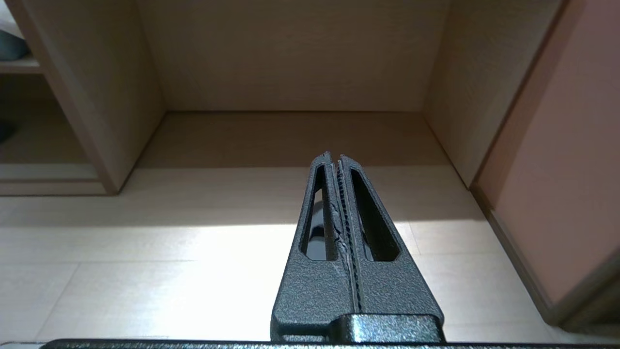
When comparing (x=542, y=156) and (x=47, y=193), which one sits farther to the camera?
(x=47, y=193)

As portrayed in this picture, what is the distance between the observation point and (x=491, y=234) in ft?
3.058

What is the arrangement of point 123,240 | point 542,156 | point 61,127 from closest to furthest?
point 542,156
point 123,240
point 61,127

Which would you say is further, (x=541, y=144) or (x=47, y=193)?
(x=47, y=193)

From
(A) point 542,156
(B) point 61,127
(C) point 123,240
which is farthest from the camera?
(B) point 61,127

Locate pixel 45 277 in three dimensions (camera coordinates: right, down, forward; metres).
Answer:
(-0.680, 0.263, 0.792)

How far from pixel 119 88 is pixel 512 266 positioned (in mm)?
1303

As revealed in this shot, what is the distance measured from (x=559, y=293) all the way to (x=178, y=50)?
1442mm

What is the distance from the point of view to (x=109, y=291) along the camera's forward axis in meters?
0.771

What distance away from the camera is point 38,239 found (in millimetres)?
877

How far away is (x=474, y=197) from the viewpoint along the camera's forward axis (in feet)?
3.417

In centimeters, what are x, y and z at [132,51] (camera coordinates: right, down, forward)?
(-63.4, -43.7, 109.9)

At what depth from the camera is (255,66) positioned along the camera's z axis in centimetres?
128.4

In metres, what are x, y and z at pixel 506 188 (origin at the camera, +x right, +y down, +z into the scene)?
(0.564, 0.039, 0.896)

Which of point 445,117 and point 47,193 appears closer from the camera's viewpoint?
point 47,193

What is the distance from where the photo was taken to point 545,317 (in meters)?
0.743

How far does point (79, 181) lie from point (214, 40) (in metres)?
0.690

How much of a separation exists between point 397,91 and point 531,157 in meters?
0.687

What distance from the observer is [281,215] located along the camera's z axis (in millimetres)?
973

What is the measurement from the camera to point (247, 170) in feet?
3.679

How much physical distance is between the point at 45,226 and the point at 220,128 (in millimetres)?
663

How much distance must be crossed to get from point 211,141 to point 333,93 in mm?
555

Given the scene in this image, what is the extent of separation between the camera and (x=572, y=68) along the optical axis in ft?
2.249
